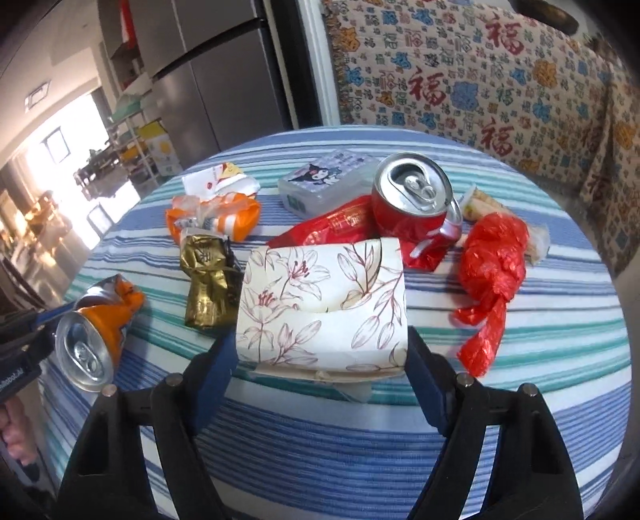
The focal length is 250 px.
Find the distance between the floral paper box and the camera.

About 0.112 m.

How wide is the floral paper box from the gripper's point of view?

About 0.077 m.

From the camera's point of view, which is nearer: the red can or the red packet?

The red can.

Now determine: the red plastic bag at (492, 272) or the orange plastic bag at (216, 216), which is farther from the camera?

The orange plastic bag.

